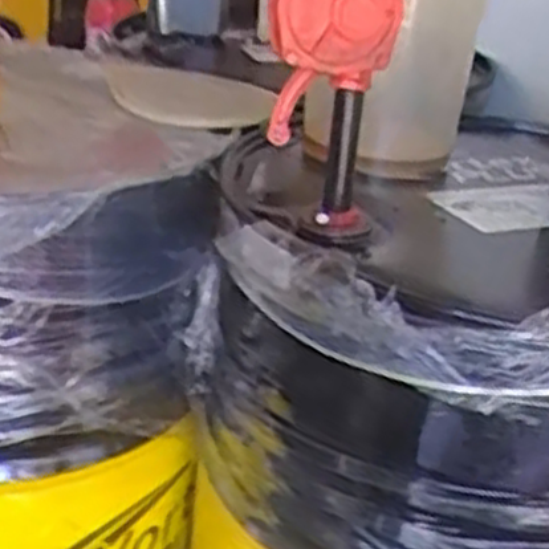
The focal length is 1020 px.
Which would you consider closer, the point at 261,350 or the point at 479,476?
the point at 479,476

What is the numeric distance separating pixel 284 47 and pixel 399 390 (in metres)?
0.287

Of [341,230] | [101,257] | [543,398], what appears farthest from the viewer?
[101,257]

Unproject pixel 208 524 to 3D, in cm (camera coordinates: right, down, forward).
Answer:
(-6.6, 24.8, 101.9)

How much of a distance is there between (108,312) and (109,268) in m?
0.045

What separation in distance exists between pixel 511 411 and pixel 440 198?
10.51 inches

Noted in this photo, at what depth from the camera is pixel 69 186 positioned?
90.4 cm

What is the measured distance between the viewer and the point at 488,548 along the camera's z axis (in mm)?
816

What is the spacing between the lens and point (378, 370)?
799mm

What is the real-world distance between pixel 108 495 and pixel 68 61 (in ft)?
1.976

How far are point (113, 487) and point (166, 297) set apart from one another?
0.210 meters

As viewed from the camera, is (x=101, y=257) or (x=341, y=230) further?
(x=101, y=257)

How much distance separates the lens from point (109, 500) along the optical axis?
1069 mm

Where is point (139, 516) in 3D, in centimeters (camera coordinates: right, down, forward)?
(-14.6, 26.2, 110.5)

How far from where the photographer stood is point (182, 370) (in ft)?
3.564

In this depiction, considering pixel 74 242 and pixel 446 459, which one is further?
pixel 74 242

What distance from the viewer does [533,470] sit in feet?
2.577

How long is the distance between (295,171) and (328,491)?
1.197 feet

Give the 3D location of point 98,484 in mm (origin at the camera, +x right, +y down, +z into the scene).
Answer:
(-182, 217, 1054)

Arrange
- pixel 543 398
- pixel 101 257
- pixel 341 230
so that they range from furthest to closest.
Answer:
1. pixel 101 257
2. pixel 341 230
3. pixel 543 398

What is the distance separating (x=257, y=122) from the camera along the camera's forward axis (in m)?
1.068

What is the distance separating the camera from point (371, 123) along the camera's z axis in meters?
1.028

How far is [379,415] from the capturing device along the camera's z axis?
817mm
